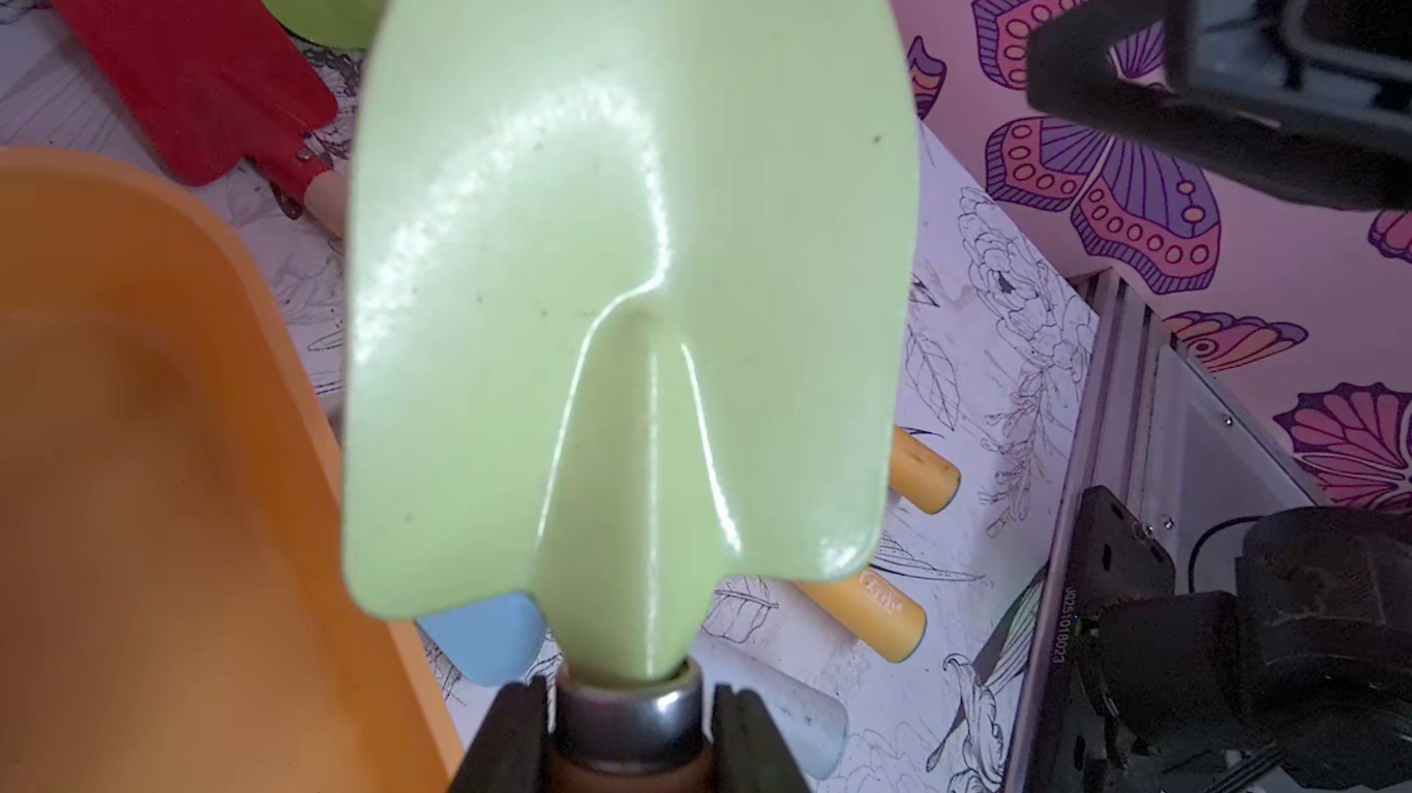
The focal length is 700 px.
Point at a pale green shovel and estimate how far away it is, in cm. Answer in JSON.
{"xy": [640, 147], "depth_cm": 7.0}
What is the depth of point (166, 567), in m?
0.20
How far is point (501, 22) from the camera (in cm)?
6.4
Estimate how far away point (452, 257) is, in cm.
6.7
